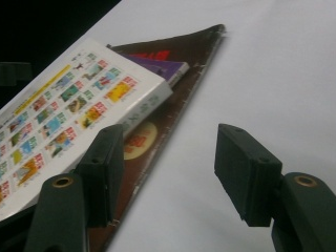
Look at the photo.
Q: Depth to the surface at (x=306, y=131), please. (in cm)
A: 16.2
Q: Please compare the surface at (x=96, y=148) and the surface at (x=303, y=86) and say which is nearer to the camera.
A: surface at (x=96, y=148)
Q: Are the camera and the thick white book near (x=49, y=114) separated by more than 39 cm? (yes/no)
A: No
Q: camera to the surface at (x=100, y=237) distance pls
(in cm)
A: 16.0
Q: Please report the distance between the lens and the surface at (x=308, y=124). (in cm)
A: 16.5
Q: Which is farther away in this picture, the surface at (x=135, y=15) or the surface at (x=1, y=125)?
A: surface at (x=135, y=15)
